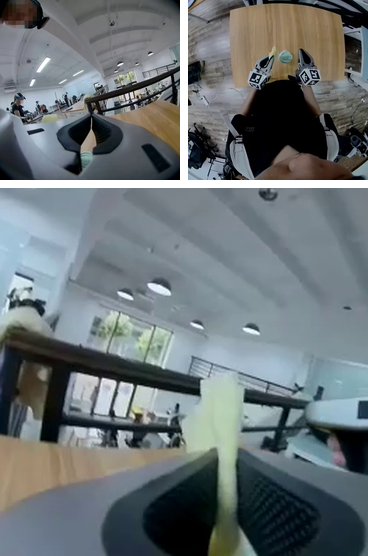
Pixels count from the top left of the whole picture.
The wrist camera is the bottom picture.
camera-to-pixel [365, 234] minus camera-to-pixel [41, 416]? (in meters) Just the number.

1.38

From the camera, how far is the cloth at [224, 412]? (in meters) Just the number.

0.11

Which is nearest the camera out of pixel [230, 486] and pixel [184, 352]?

pixel [230, 486]

